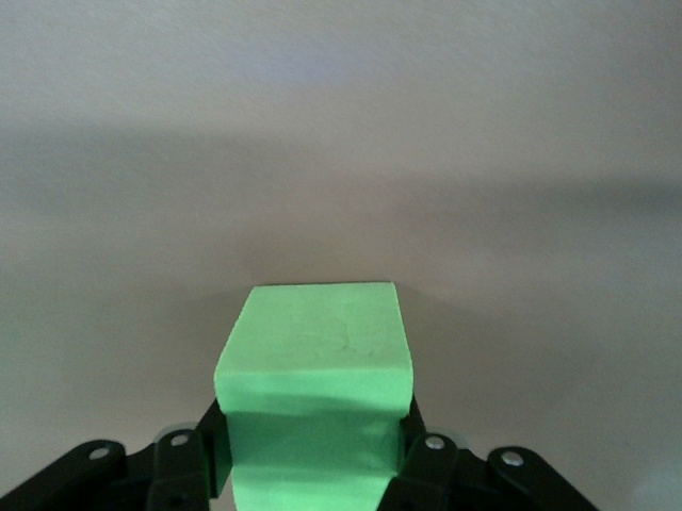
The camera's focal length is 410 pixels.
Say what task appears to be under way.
The gripper seems to be grasping or holding a green block.
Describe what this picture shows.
A light green block sits between the two black fingers of a gripper, in front of a plain greyish surface with soft shadows.
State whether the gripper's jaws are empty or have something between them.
They have something between them.
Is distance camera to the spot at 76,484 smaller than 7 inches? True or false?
True.
